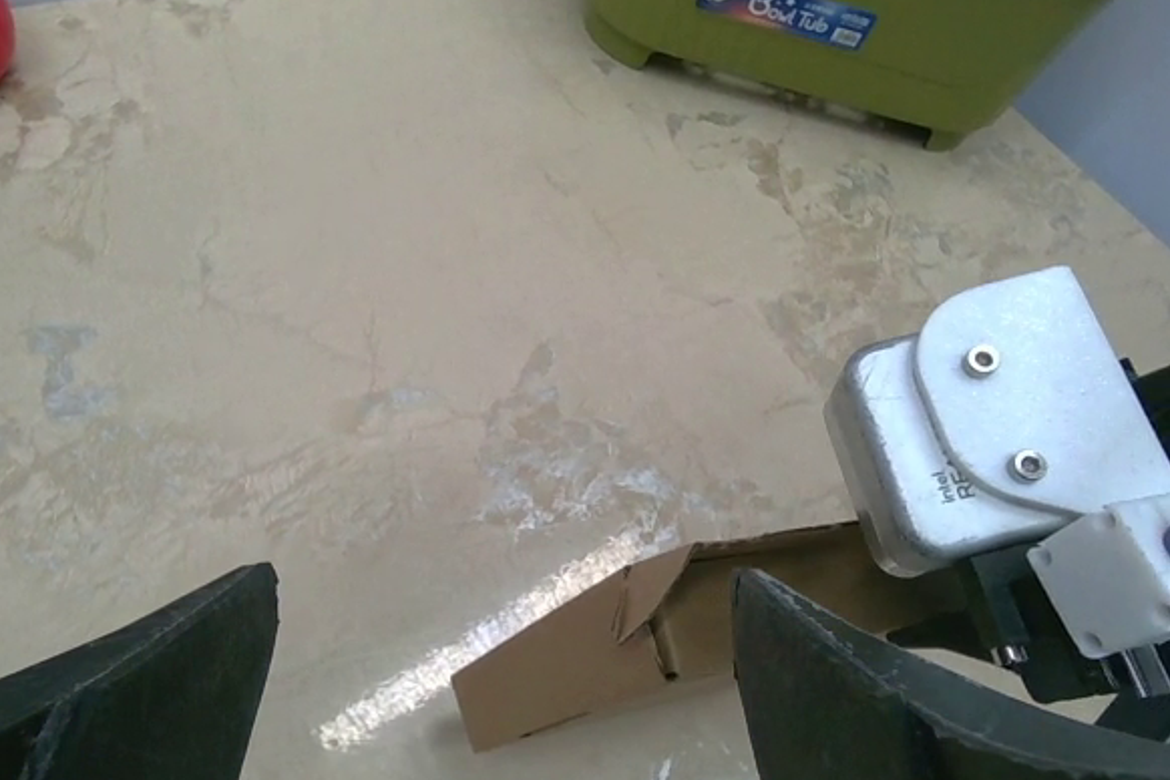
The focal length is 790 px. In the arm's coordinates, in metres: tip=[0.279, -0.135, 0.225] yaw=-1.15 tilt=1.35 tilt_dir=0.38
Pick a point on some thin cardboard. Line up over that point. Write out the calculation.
Thin cardboard: at (511, 688)
Going straight down, the gripper lands at: (422, 755)
Error right in the picture ≈ 0.024 m
Error up in the picture ≈ 0.010 m
Picture right, in the arm's axes = (cos(yaw), sin(yaw)) = (cos(-1.15), sin(-1.15)) = (0.408, -0.913)
Picture up, in the arm's axes = (-sin(yaw), cos(yaw)) = (0.913, 0.408)
Move = error right × picture right + error up × picture up = 0.024 × (0.408, -0.913) + 0.010 × (0.913, 0.408) = (0.019, -0.018) m
New position = tip + move = (0.279, -0.135) + (0.019, -0.018) = (0.298, -0.153) m
Length of the move = √(0.019² + (-0.018)²) = 0.026 m
Lined up to begin with (within 0.02 m)? 0.026 ≥ 0.02, so no
